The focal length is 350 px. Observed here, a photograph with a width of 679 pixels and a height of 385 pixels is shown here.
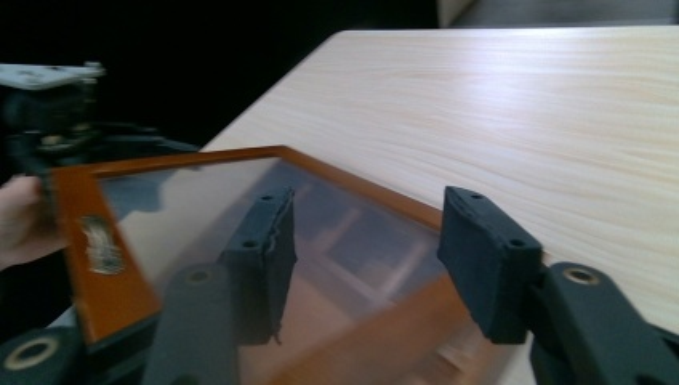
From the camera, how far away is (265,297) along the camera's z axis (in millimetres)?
78

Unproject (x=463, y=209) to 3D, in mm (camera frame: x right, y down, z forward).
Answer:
(34, 5, 95)

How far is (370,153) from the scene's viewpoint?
1.287 ft

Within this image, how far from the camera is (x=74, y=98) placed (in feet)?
0.952

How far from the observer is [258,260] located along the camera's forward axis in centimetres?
7.5

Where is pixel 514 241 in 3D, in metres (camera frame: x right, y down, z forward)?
(0.039, 0.011, 0.078)

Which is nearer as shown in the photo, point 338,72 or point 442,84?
point 442,84

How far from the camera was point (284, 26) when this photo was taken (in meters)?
1.178

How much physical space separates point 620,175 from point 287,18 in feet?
3.781

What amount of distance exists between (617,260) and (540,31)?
313mm

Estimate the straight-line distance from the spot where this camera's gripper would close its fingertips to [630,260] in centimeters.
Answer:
21.1

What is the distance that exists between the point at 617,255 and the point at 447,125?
19.6 cm

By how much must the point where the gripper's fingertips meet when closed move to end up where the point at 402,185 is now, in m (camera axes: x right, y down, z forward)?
(0.054, -0.013, 0.229)

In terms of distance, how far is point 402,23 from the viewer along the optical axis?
1499 mm

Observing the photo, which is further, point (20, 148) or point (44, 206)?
point (44, 206)

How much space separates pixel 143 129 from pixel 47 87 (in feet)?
0.284

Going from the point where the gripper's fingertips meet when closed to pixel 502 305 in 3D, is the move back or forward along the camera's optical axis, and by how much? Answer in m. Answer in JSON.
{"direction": "back", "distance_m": 0.034}

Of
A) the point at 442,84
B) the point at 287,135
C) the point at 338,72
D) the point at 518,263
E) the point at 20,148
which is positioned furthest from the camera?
the point at 338,72

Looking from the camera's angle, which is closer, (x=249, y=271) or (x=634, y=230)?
(x=249, y=271)

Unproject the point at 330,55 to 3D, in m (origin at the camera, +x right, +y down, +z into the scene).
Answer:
(-0.015, -0.242, 0.616)

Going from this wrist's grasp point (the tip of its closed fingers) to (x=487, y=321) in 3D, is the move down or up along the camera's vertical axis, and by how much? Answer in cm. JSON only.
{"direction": "down", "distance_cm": 2.4}

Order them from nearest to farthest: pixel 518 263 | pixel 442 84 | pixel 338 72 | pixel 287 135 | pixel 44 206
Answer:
pixel 518 263 < pixel 44 206 < pixel 442 84 < pixel 287 135 < pixel 338 72

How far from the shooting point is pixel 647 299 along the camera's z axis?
20.4 cm

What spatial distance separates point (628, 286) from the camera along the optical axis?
212 millimetres

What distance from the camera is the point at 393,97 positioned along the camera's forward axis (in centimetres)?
44.9

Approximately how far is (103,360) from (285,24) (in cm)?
127.8

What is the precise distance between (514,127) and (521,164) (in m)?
0.051
